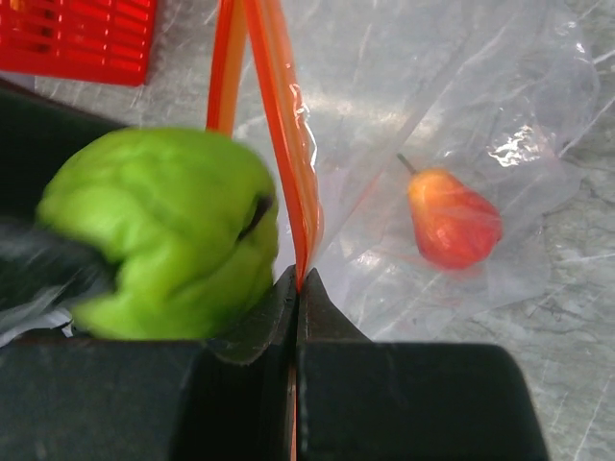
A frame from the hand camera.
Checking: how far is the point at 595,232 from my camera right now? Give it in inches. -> roughly 11.4in
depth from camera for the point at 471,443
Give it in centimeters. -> roughly 2.8cm
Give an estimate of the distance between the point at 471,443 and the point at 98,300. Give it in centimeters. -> roughly 8.6cm
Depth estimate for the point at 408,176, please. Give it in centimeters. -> roughly 34.5cm
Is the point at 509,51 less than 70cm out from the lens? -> yep
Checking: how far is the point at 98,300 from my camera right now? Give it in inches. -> roughly 3.4in
